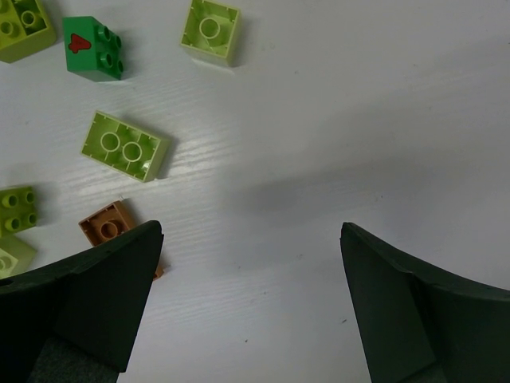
[request] To drag the yellow-green brick at (x=124, y=145) across to the dark green brick at (x=94, y=48), does it go up or down in the image?
[reply] up
[request] The orange-brown brick at (x=107, y=226) moves left: farther from gripper?
[reply] yes
[request] Can you say whether moving the gripper left would take it away from the yellow-green brick at (x=124, y=145)?
[reply] no
[request] if the dark green brick at (x=94, y=48) stays where it is, does the gripper have to go left to line up with it?
[reply] yes
